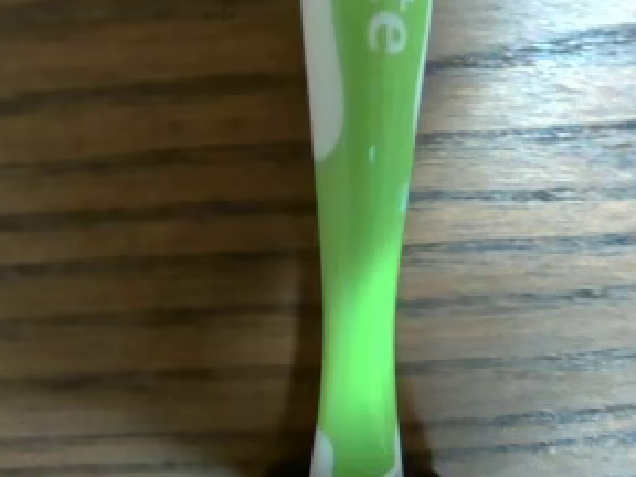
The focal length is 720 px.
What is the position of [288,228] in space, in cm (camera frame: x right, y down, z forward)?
(-0.3, -0.1, 8.5)

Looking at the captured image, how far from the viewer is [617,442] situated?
94mm

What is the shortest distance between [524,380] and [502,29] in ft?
0.144

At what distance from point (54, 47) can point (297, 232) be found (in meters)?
0.033

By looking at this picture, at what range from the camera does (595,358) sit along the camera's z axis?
9.0 centimetres

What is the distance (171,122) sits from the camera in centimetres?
8.1

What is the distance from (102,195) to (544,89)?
0.170ft

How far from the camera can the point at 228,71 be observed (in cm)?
7.9

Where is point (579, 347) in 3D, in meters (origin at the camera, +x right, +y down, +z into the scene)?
(0.033, 0.014, 0.089)

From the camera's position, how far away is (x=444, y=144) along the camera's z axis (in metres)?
0.081

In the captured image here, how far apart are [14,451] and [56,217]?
3.6cm

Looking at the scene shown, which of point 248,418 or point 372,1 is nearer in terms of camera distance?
point 372,1

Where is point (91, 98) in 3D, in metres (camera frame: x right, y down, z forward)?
(-0.025, -0.016, 0.081)

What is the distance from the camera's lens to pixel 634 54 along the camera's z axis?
77mm

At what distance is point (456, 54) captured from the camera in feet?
0.255

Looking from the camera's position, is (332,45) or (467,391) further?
(467,391)

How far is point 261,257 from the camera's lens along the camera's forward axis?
86mm

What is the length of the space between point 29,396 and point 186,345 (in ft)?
0.075

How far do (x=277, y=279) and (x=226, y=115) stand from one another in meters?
0.020

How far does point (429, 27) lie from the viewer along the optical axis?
0.250 feet
